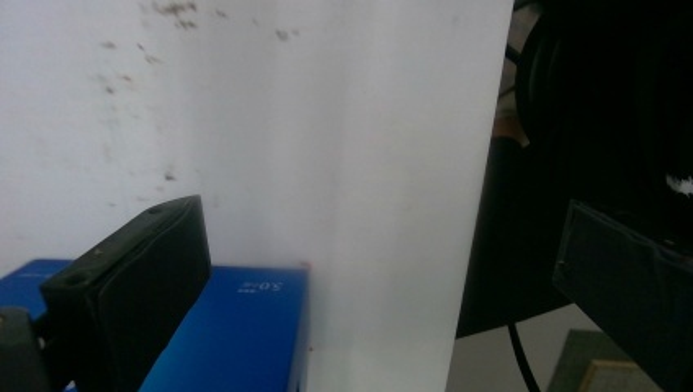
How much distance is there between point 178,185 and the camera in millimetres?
287

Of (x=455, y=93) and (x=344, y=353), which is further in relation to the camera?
(x=344, y=353)

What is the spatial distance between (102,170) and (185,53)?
11.9 cm

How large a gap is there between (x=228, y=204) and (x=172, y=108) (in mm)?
85

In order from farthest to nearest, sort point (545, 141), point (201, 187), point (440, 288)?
point (545, 141) > point (440, 288) > point (201, 187)

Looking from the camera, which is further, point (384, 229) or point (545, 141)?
point (545, 141)

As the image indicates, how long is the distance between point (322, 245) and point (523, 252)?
244 millimetres

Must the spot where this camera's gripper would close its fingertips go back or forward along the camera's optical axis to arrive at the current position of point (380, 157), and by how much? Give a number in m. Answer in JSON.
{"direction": "forward", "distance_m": 0.168}

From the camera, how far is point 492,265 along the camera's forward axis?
408 millimetres

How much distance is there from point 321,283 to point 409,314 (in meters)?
0.09

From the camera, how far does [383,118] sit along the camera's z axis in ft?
0.89

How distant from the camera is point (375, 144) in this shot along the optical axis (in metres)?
0.28

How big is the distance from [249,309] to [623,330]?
23.5 centimetres

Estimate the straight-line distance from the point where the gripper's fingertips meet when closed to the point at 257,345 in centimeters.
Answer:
16.4

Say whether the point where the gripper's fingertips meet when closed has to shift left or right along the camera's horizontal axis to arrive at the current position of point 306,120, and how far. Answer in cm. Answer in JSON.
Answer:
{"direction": "left", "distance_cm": 4.0}

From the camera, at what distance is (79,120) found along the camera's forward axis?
0.27m

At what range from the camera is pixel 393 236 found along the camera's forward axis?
304 millimetres

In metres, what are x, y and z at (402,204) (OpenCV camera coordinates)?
(0.048, 0.008, 0.294)

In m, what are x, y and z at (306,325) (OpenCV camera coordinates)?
(-0.034, 0.115, 0.311)

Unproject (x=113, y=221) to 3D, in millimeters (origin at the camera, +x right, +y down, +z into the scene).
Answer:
(-196, 22, 298)

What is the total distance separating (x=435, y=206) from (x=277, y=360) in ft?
0.55

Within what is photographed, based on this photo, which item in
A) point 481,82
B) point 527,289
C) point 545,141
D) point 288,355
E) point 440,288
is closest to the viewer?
point 288,355

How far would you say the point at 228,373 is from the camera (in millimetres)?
210

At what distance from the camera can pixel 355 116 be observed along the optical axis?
27.0cm

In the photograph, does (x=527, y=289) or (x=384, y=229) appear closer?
(x=384, y=229)

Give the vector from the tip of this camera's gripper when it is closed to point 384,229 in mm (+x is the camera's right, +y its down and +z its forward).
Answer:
(23, 22, 190)

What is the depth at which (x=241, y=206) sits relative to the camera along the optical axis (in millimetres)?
294
